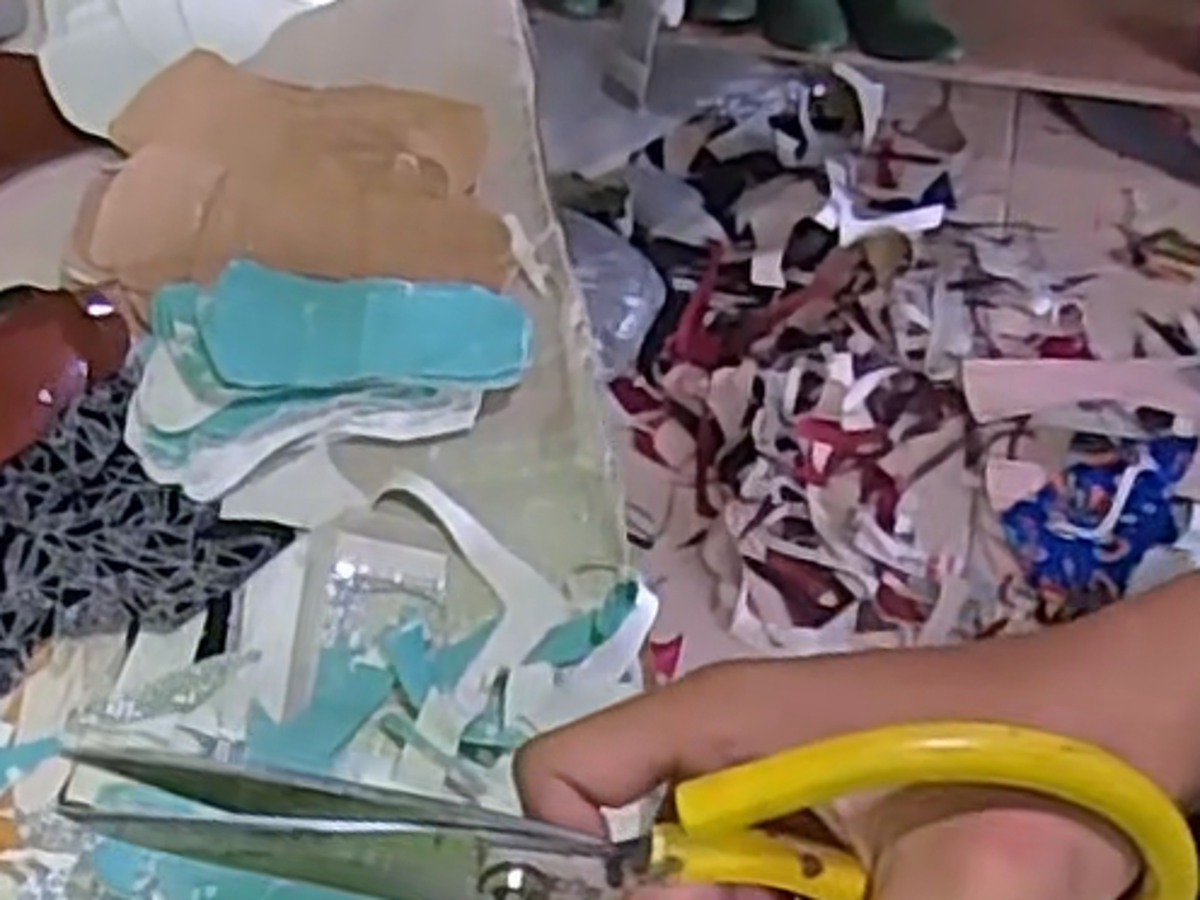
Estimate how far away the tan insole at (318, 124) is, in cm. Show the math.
Edges: (132, 98), (485, 140)
Real size ≈ 19.2 cm
Size in the image = √((485 - 132)² + (140 - 98)²) = 355 px
Focal length ≈ 1500 px
Depth = focal length × real size / size in the image = 1500 × 19.2 / 355 = 81.1 cm
